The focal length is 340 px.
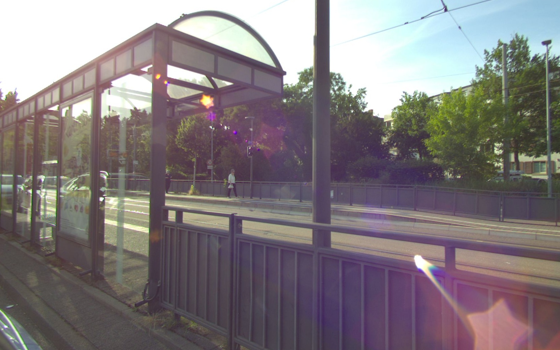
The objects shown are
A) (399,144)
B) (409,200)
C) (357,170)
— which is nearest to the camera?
(409,200)

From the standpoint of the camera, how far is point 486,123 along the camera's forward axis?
22.7m

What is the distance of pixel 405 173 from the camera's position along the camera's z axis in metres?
23.8

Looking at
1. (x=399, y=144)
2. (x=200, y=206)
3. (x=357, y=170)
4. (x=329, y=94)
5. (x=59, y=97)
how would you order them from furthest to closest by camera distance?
(x=399, y=144) > (x=357, y=170) > (x=200, y=206) > (x=59, y=97) > (x=329, y=94)

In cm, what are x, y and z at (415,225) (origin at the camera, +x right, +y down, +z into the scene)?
(414, 149, 1030)

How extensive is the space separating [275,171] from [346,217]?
2088 centimetres

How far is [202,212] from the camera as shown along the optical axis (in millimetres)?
14461

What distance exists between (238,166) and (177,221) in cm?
1984

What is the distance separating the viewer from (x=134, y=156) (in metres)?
49.0

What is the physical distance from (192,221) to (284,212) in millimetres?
3846

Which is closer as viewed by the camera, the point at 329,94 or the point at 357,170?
the point at 329,94

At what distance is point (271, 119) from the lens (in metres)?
29.2

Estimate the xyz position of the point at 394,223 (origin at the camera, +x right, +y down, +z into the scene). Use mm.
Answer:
(3673, 1487, 10772)

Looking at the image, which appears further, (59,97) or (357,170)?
(357,170)

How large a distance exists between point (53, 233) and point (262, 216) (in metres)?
7.68

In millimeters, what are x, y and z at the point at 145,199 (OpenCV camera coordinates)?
(-8573, 1523, 21468)

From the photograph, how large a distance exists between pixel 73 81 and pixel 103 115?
3.22ft

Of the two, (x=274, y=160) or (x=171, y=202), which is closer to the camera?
(x=171, y=202)

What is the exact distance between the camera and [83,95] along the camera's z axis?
161 inches

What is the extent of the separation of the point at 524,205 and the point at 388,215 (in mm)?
4368

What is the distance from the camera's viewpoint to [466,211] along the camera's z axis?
11.9 m

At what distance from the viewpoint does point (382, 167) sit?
88.6ft

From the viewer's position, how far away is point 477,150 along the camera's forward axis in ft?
73.3
